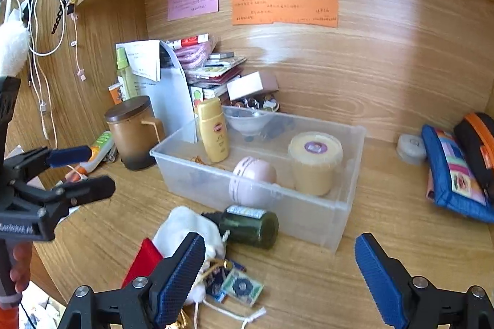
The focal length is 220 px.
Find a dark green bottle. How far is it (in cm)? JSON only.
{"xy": [250, 226], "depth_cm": 21.3}
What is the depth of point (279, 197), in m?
0.214
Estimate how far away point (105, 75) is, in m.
0.355
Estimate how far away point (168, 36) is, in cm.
42.0
